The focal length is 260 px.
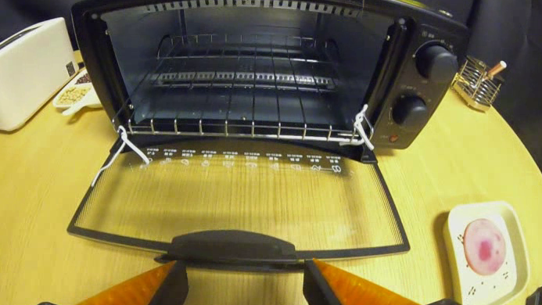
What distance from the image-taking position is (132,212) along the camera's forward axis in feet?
0.71

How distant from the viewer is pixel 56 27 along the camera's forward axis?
0.28 m

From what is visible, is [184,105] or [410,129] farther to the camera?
[184,105]

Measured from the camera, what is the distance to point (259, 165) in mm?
274

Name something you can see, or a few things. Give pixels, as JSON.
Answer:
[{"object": "white toaster", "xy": [19, 73]}, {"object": "toaster oven", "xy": [269, 60]}, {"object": "food", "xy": [484, 245]}, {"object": "door handle", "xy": [234, 245]}, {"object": "wire rack", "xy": [242, 80]}, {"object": "pale plate", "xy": [489, 291]}]

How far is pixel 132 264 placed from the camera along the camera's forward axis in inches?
7.03

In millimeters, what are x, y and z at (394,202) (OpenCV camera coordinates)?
(139, 61, 257)

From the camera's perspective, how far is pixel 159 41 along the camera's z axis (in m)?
0.30

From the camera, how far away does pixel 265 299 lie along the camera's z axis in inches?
6.82

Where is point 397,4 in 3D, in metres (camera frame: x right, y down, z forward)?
(0.101, -0.131, 0.147)

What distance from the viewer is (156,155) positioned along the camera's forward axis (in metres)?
0.27

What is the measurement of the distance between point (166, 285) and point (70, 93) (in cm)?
41.3

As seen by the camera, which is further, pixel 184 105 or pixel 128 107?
pixel 184 105

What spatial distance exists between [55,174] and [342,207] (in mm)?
343

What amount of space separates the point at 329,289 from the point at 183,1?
0.22 meters

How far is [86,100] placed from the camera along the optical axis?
312 millimetres

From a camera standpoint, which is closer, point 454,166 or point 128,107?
point 128,107

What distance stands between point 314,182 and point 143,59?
252 millimetres
